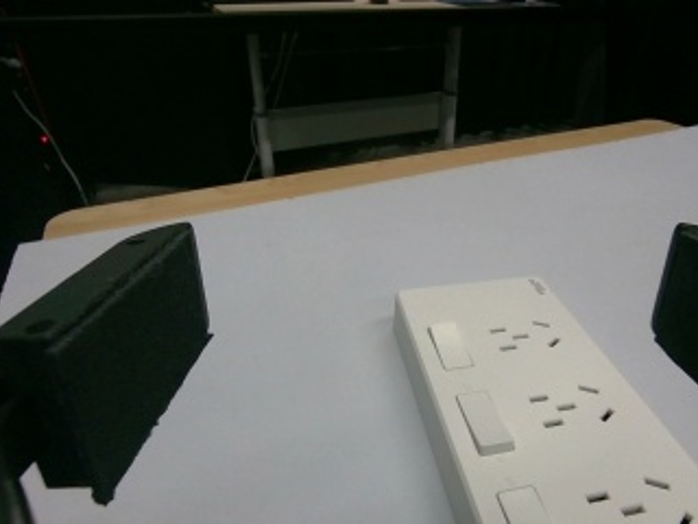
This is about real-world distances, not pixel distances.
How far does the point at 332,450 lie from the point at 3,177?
1.42 metres

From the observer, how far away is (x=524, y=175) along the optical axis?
0.47 metres

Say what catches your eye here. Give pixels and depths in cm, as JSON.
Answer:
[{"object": "strip", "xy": [555, 405], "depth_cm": 19.0}]

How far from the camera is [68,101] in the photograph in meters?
1.74

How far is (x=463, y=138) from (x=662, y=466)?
2.26 m

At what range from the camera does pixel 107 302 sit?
2.86 inches

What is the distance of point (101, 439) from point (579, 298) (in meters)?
0.29

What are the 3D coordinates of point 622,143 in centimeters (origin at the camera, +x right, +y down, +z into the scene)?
(34.7, -15.1, 56.6)

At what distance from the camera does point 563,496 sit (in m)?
0.16

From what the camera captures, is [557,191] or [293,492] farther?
[557,191]

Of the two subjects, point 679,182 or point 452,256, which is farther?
point 679,182

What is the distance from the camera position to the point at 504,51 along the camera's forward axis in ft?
7.02

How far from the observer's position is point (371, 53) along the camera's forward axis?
6.641ft

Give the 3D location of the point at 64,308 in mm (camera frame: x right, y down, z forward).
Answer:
(-39, 6, 69)

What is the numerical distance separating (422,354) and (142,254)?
0.523 feet

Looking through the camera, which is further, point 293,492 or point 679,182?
point 679,182

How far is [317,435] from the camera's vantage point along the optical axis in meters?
0.21

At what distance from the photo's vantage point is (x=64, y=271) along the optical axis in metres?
0.34
